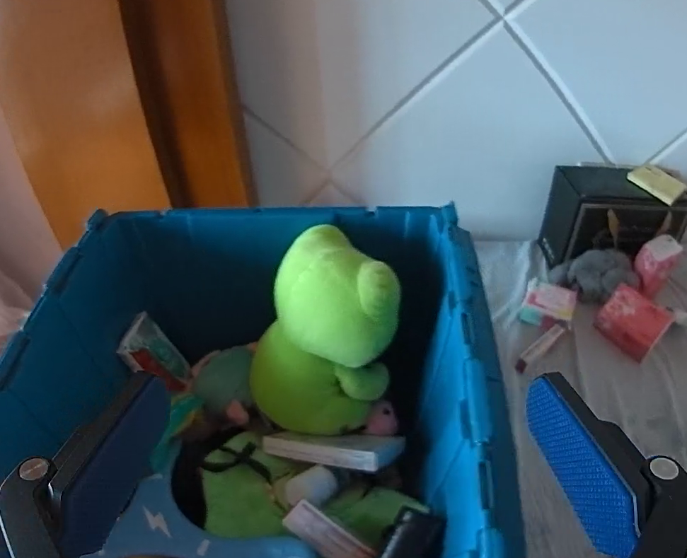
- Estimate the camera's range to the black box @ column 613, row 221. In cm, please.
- 65.7 centimeters.
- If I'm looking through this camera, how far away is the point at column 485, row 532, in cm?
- 20.1 centimeters.
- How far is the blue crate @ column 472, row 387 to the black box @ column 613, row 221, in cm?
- 57.2 centimeters.
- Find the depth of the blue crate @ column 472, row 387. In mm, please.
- 272 millimeters.
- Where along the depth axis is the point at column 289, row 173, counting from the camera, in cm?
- 80.6 centimeters.
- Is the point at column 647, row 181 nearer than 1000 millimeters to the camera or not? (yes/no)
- Yes.
